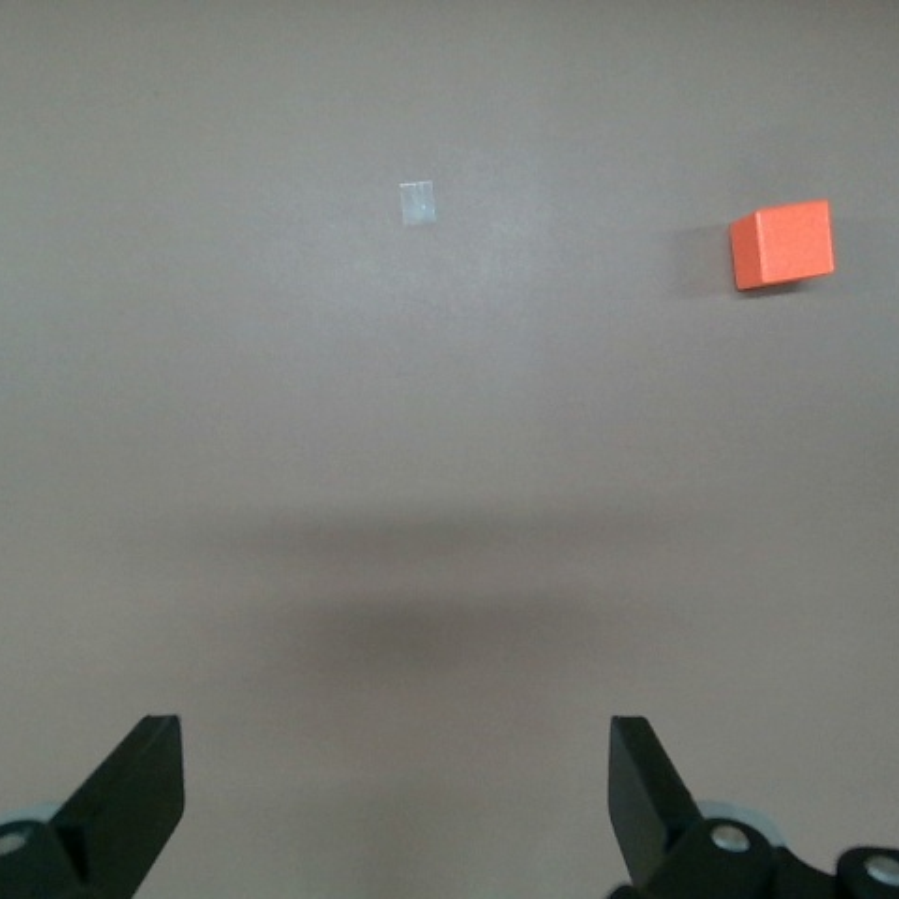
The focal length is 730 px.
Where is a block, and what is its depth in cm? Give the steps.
Location: (781, 244)
Edges: (776, 206), (788, 282)
Size in pixels = sqrt((788 - 776)^2 + (282 - 206)^2) = 77 px
Physical size: about 5.1 cm
Distance = focal length * physical size / size in pixels = 730 * 5.1 / 77 = 48.4 cm
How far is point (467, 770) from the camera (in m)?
0.583
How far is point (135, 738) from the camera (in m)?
0.136
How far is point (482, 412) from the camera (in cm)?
54.7
